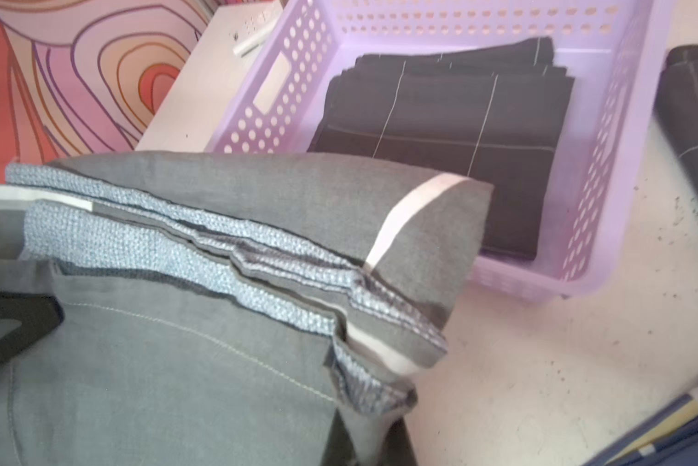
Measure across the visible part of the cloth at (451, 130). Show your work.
Real size: about 24.7 cm
Endpoints: (325, 103), (553, 153)
Size in the image = sqrt((553 - 325)^2 + (153 - 103)^2) = 233 px
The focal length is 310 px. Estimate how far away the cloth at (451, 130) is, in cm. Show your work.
Distance = focal length * real size / size in the image = 310 * 24.7 / 233 = 32.9 cm
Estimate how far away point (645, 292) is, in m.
0.224
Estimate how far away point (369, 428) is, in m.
0.072
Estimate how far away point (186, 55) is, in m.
0.597
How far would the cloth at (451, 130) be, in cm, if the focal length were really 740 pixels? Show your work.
Distance = focal length * real size / size in the image = 740 * 24.7 / 233 = 78.4 cm
